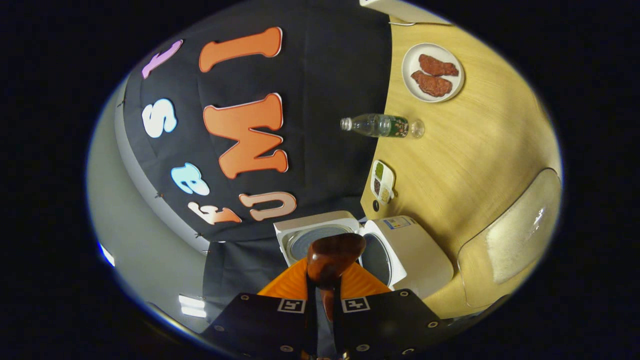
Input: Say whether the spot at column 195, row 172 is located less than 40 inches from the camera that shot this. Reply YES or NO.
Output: YES
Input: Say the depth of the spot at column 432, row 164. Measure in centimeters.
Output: Approximately 34.3 centimeters
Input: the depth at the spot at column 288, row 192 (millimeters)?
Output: Approximately 806 millimeters
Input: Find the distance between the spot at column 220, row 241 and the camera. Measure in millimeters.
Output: Approximately 1027 millimeters
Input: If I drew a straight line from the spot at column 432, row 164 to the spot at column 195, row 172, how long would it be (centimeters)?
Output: Approximately 94.4 centimeters
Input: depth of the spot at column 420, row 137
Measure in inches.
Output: Approximately 14.2 inches
